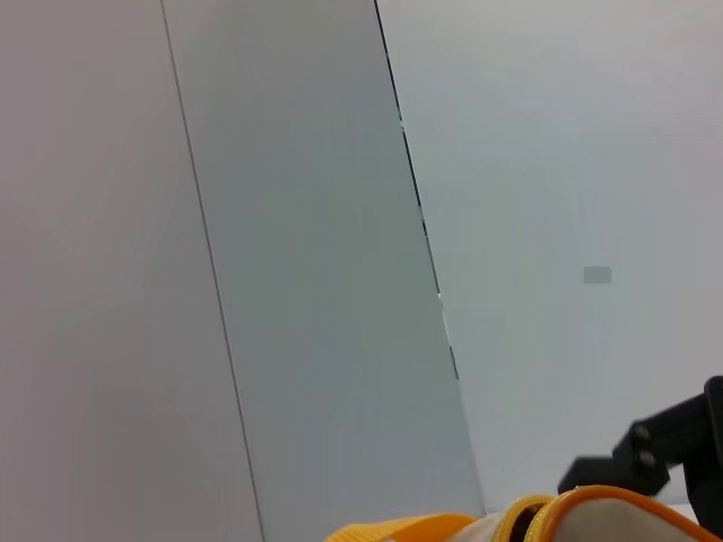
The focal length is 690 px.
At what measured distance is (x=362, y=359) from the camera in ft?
2.518

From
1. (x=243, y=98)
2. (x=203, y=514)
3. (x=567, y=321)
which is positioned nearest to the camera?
(x=203, y=514)

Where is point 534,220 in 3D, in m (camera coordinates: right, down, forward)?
(0.223, -0.066, 0.851)

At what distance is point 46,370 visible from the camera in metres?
0.475

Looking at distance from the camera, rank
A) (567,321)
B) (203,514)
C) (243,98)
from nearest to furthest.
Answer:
(203,514) → (243,98) → (567,321)

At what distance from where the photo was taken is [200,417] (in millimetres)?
569

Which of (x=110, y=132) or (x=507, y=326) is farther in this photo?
(x=507, y=326)

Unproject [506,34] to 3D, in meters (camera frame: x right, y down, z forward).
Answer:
(0.188, -0.296, 0.855)

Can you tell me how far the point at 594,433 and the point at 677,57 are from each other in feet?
1.433

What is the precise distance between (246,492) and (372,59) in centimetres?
58.9

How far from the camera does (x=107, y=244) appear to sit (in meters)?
0.540

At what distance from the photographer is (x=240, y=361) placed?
2.040 feet

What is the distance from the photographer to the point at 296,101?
0.776m

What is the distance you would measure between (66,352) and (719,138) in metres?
0.670

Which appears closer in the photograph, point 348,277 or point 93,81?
point 93,81

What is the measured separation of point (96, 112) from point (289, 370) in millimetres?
290

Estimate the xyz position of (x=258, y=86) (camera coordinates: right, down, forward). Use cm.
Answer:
(-10.1, -19.9, 73.1)

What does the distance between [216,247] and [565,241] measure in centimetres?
43.0

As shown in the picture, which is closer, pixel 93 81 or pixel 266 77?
pixel 93 81

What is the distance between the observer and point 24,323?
47.1cm

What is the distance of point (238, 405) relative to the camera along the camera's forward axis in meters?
0.607

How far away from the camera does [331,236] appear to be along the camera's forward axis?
772 mm

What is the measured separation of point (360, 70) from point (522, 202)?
0.270 metres
